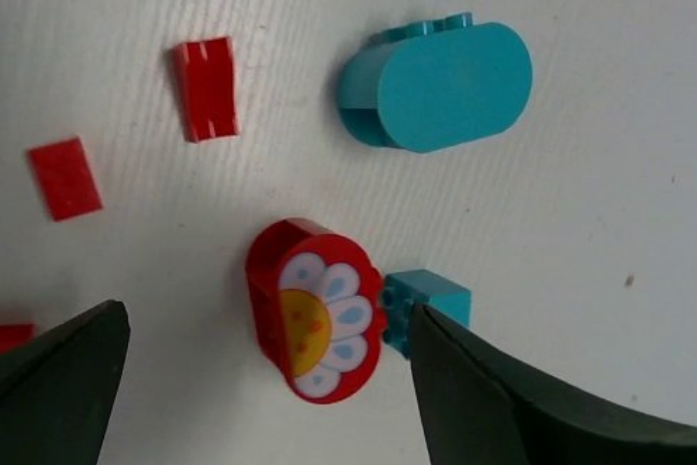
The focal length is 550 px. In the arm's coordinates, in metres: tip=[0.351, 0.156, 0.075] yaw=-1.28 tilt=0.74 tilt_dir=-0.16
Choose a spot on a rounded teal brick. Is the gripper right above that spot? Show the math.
Rounded teal brick: at (437, 83)
Where the gripper would land: (209, 261)
Error right in the image ≈ 0.070 m
Error up in the image ≈ 0.065 m
Image right, in the arm's axes = (cos(yaw), sin(yaw)) = (cos(-1.28), sin(-1.28)) = (0.287, -0.958)
Image up, in the arm's axes = (-sin(yaw), cos(yaw)) = (0.958, 0.287)
Move = error right * image right + error up * image up = 0.070 * (0.287, -0.958) + 0.065 * (0.958, 0.287) = (0.082, -0.048) m
New position = tip + move = (0.351, 0.156) + (0.082, -0.048) = (0.433, 0.108) m
Distance to move = sqrt(0.082^2 + (-0.048)^2) = 0.095 m
Lined up (within 0.02 m)? 0.095 >= 0.02, so no
